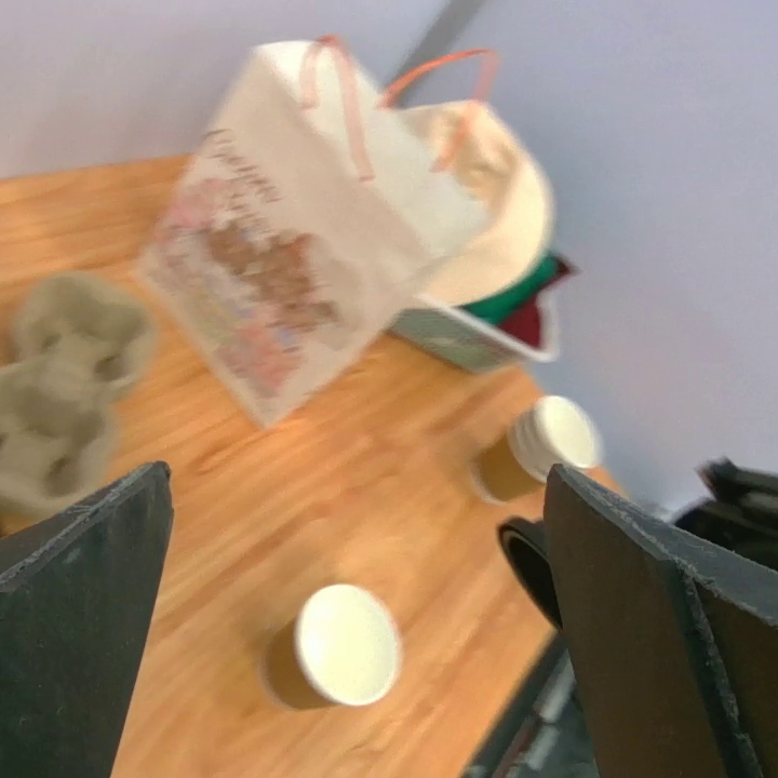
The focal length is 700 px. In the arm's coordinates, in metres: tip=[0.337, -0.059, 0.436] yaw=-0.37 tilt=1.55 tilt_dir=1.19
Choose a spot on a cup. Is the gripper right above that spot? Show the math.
Cup: pixel (333, 655)
Spot straight below the gripper: below the image
Gap right in the image ≈ 0.184 m
Gap up in the image ≈ 0.094 m
Image right, in the arm's axes = (cos(yaw), sin(yaw)) = (cos(-0.37), sin(-0.37)) = (0.932, -0.362)
Image up, in the arm's axes = (-sin(yaw), cos(yaw)) = (0.362, 0.932)
Move = gap right × image right + gap up × image up = 0.184 × (0.932, -0.362) + 0.094 × (0.362, 0.932) = (0.206, 0.021) m
New position = tip + move = (0.337, -0.059) + (0.206, 0.021) = (0.543, -0.038) m
Length of the move = √(0.206² + 0.021²) = 0.207 m
Lined up (within 0.02 m)? 0.207 ≥ 0.02, so no
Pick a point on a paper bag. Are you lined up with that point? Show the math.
Paper bag: pixel (319, 217)
Spot straight below the gripper: below the image
Gap right in the image ≈ 0.080 m
Gap up in the image ≈ 0.377 m
Image right, in the arm's axes = (cos(yaw), sin(yaw)) = (cos(-0.37), sin(-0.37)) = (0.932, -0.362)
Image up, in the arm's axes = (-sin(yaw), cos(yaw)) = (0.362, 0.932)
Move = gap right × image right + gap up × image up = 0.080 × (0.932, -0.362) + 0.377 × (0.362, 0.932) = (0.211, 0.322) m
New position = tip + move = (0.337, -0.059) + (0.211, 0.322) = (0.548, 0.263) m
Length of the move = √(0.211² + 0.322²) = 0.385 m
Lined up (within 0.02 m)? 0.385 ≥ 0.02, so no
